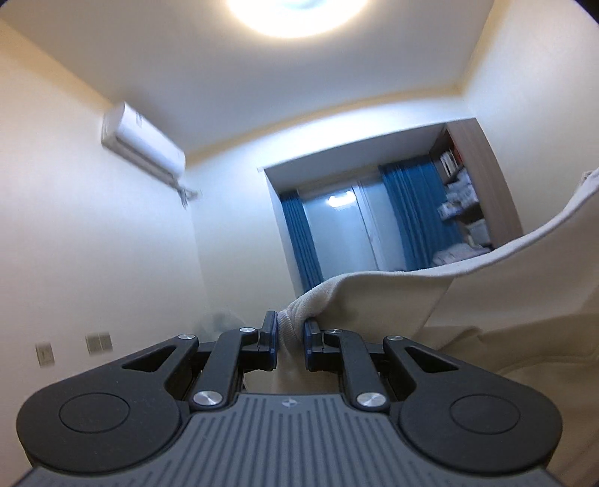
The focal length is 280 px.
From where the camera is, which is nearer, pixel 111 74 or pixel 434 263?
pixel 111 74

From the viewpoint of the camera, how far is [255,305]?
2282 mm

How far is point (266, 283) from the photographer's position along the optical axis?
2298mm

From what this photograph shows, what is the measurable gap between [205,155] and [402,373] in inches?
110.65

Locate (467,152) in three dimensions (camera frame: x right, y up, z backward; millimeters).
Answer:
(1682, 1003, -2142)

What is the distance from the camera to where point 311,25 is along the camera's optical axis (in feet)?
4.623

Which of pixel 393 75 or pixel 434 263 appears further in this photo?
pixel 434 263

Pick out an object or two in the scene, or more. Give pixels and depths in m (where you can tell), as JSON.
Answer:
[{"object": "air conditioner", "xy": [144, 144], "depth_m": 1.674}, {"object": "cream garment", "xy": [394, 300]}]

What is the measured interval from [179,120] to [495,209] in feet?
9.433

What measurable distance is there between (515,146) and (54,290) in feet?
11.098

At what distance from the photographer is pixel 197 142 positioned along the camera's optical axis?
237.4 cm

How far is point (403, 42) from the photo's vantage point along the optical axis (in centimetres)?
162.7

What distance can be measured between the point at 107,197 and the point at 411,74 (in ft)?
8.752

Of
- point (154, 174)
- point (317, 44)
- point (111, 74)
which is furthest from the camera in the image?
point (154, 174)

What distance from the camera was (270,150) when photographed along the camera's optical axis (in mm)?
2470

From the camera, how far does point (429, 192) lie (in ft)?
9.297

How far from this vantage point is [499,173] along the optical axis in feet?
6.763

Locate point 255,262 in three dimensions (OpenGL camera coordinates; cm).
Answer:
(-27.0, -3.3, -233.0)
